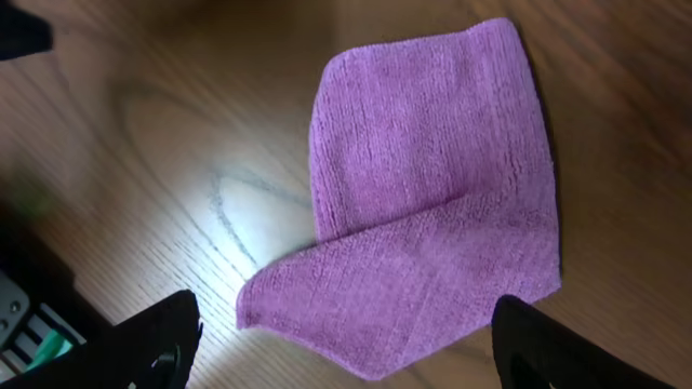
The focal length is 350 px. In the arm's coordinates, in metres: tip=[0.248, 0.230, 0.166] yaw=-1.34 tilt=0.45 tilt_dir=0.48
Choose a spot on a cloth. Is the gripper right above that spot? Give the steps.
Cloth: pixel (430, 163)
Where the gripper would land: (369, 242)
Error right in the image ≈ 0.043 m
Error up in the image ≈ 0.057 m
Image right, in the arm's axes = (cos(yaw), sin(yaw)) = (cos(-1.34), sin(-1.34)) = (0.229, -0.973)
Image up, in the arm's axes = (-sin(yaw), cos(yaw)) = (0.973, 0.229)
Move = error right · image right + error up · image up = 0.043 · (0.229, -0.973) + 0.057 · (0.973, 0.229) = (0.065, -0.029) m
New position = tip + move = (0.248, 0.230) + (0.065, -0.029) = (0.313, 0.201) m
Distance to move = √(0.065² + (-0.029)²) = 0.071 m
Lined up (within 0.02 m)? 0.071 ≥ 0.02, so no
